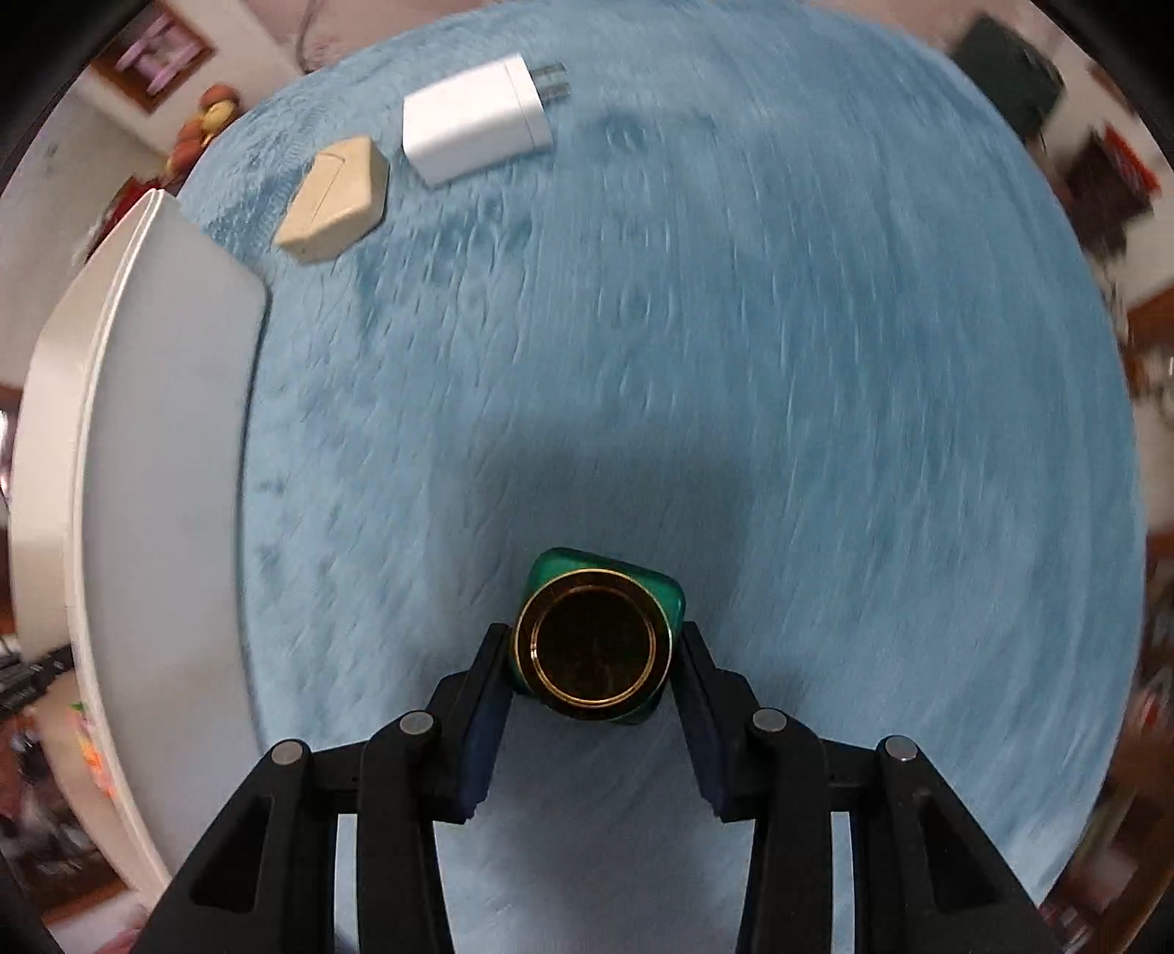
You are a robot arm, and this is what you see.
The gold cap seen at (594,638) has a width of 0.034m.
The beige block seen at (334,197) sits 0.131m from the camera.
